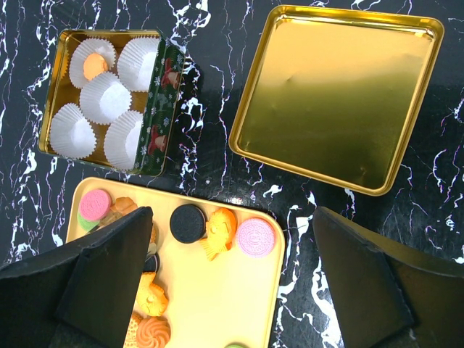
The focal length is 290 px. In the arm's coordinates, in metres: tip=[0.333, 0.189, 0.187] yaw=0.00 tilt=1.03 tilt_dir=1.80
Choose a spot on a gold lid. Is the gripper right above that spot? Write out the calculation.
Gold lid: at (333, 101)
Where the gripper would land: (291, 211)
Error right in the picture ≈ 0.050 m
Error up in the picture ≈ 0.115 m
Picture right, in the arm's axes = (cos(yaw), sin(yaw)) = (cos(0.00), sin(0.00)) = (1.000, 0.000)
Picture up, in the arm's axes = (-sin(yaw), cos(yaw)) = (0.000, 1.000)
Move = error right × picture right + error up × picture up = 0.050 × (1.000, 0.000) + 0.115 × (0.000, 1.000) = (0.050, 0.115) m
Goal = tip + move = (0.333, 0.189) + (0.050, 0.115) = (0.383, 0.304) m
Distance to move = √(0.050² + 0.115²) = 0.125 m
Lined up (within 0.02 m)? 0.125 ≥ 0.02, so no
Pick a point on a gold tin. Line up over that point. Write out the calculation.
Gold tin: at (165, 109)
Where the gripper would land: (291, 211)
Error right in the picture ≈ -0.144 m
Error up in the picture ≈ 0.126 m
Picture right, in the arm's axes = (cos(yaw), sin(yaw)) = (cos(0.00), sin(0.00)) = (1.000, 0.000)
Picture up, in the arm's axes = (-sin(yaw), cos(yaw)) = (0.000, 1.000)
Move = error right × picture right + error up × picture up = -0.144 × (1.000, 0.000) + 0.126 × (0.000, 1.000) = (-0.144, 0.126) m
Goal = tip + move = (0.333, 0.189) + (-0.144, 0.126) = (0.189, 0.315) m
Distance to move = √((-0.144)² + 0.126²) = 0.191 m
Lined up to begin with (within 0.02 m)? 0.191 ≥ 0.02, so no
